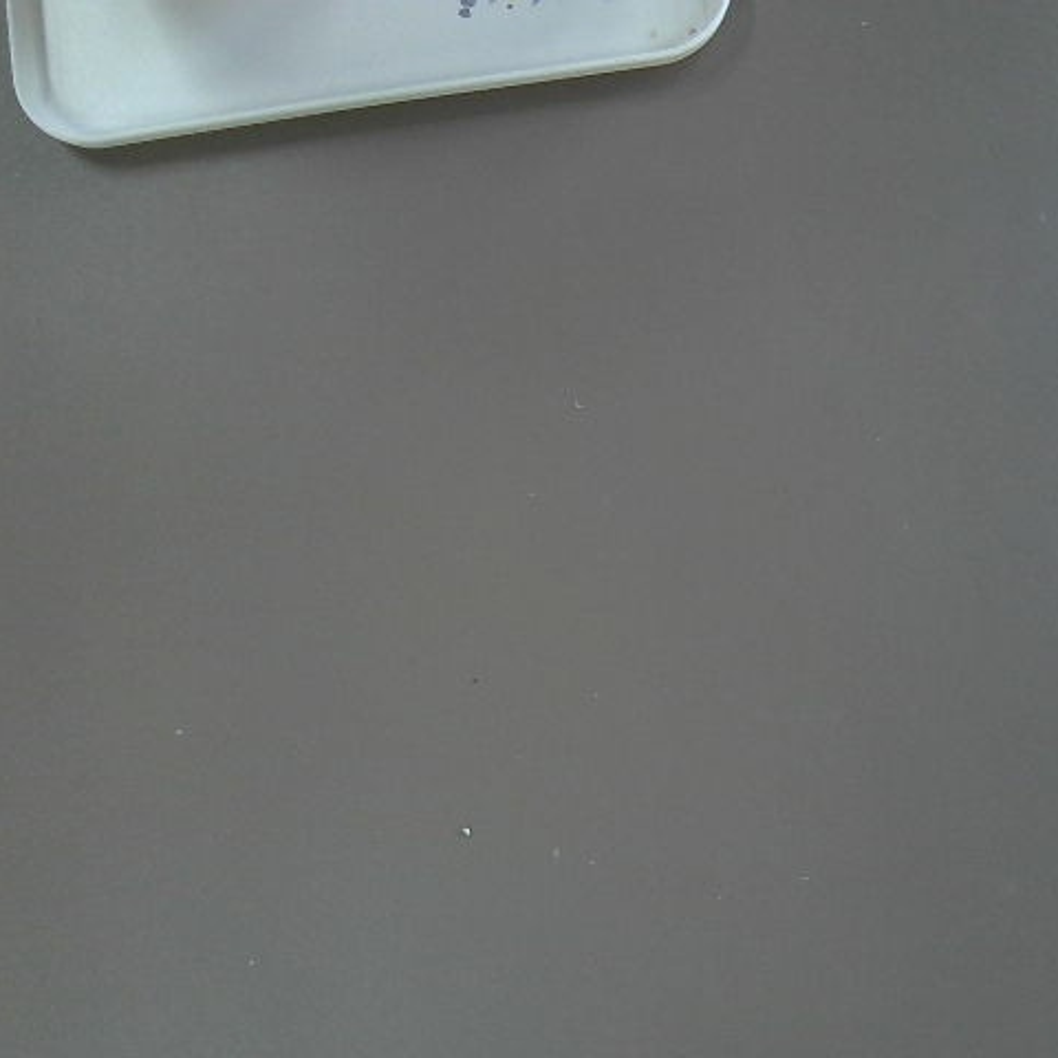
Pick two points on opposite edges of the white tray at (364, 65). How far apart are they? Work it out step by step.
True size ≈ 24.6 cm
Opposite edges: (12, 74), (589, 74)
Size in the image = 589 − 12 = 577 px
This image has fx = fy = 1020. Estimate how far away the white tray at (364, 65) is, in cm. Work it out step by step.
Distance from the camera = focal length × true size / size in the image = 1020 × 24.6 / 577 = 43.5 cm
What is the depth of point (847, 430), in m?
0.423
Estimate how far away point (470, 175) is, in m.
0.433
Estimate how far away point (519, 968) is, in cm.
41.1
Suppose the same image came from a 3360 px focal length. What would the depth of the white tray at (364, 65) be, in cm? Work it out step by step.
Distance from the camera = focal length × true size / size in the image = 3360 × 24.6 / 577 = 143.3 cm
